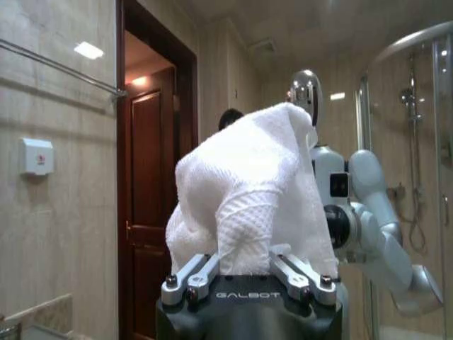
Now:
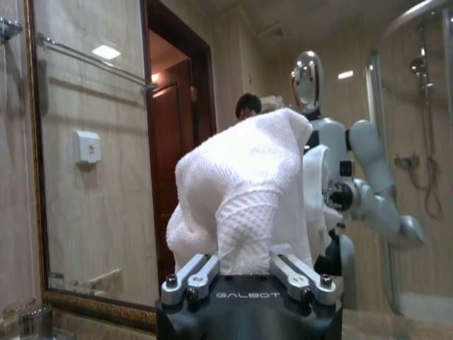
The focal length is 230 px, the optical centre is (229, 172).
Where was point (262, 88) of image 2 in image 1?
[249, 104]
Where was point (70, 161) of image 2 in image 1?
[12, 172]
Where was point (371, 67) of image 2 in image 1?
[360, 92]
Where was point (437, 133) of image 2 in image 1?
[423, 166]
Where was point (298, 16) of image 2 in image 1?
[289, 34]
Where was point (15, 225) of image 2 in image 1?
out of view
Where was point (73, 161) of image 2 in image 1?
[17, 172]
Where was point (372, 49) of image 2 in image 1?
[362, 75]
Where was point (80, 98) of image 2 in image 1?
[32, 101]
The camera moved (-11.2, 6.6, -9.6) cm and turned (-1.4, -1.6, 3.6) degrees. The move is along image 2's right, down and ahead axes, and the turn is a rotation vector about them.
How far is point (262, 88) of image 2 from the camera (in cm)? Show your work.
In image 1: (249, 104)
Lens distortion: small, but non-square pixels can throw off triangulation
Estimated depth ~ 249.7 cm
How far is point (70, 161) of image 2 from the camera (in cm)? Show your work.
In image 1: (12, 172)
Lens distortion: small
With the camera's turn undone = (12, 172) rotated by (1.4, 1.6, -3.6) degrees = (24, 180)
Disparity in x = 24 - 70 = -46 px
Pixels from centre = 24 - 229 = -205 px
Depth = (focal length * move right - pixels from centre * move ahead) / disparity = (230 * (-11.2) - (-205) * (-9.6)) / (-46) = (-2576 - 1968) / (-46) = -4544 / (-46) = 98.8 cm
